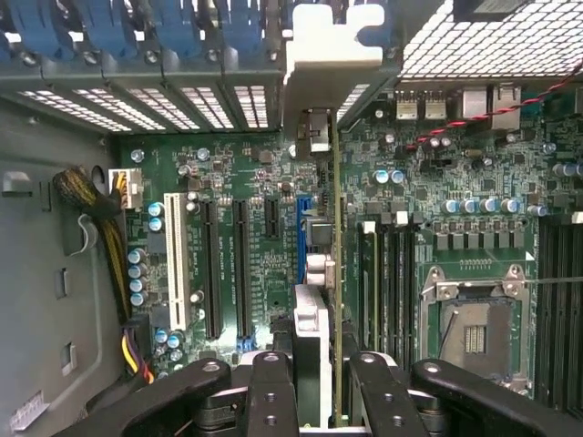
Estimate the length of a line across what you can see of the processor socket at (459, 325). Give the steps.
Physical size ≈ 7.8 cm
Edges: (418, 325), (528, 325)
Size in pixels = 528 − 418 = 110 px
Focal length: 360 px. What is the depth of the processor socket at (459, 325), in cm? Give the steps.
Depth = focal length × physical size / size in pixels = 360 × 7.8 / 110 = 25.5 cm
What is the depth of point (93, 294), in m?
0.20
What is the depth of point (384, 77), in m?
0.13
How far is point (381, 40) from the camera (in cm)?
11.3
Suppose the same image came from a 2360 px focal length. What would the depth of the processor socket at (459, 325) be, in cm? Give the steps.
Depth = focal length × physical size / size in pixels = 2360 × 7.8 / 110 = 167.3 cm
